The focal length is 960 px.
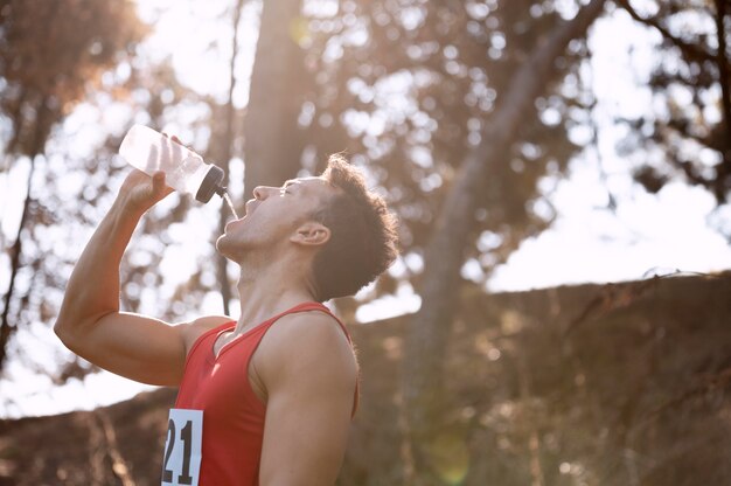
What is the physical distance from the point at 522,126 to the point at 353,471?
504 cm

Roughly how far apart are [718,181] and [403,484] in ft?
14.1

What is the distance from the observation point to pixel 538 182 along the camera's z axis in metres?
12.8

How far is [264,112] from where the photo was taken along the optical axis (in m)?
8.00

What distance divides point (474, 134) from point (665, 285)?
3067 mm

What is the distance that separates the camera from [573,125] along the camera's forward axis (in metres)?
11.9

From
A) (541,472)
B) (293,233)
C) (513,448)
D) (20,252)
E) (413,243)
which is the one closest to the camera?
(293,233)

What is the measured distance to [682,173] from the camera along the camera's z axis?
32.8 feet

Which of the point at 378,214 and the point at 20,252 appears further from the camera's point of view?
the point at 20,252

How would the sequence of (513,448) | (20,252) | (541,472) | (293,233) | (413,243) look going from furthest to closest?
(413,243)
(20,252)
(513,448)
(541,472)
(293,233)

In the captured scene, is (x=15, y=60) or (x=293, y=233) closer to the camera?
(x=293, y=233)

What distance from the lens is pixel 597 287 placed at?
38.6 feet

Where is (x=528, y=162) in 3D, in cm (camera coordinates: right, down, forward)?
(213, -105, 1252)

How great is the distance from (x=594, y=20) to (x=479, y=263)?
5.07m

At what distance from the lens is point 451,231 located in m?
9.98

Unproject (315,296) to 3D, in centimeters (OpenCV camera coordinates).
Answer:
(-16, 17, 314)

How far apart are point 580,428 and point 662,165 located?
3.27m

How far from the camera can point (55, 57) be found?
1080 cm

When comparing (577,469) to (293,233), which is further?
(577,469)

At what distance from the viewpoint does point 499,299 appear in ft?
42.4

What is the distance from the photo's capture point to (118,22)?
1112 centimetres

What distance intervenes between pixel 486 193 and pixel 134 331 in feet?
28.4

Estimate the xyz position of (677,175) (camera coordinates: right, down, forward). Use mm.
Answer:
(3292, -708, 10070)
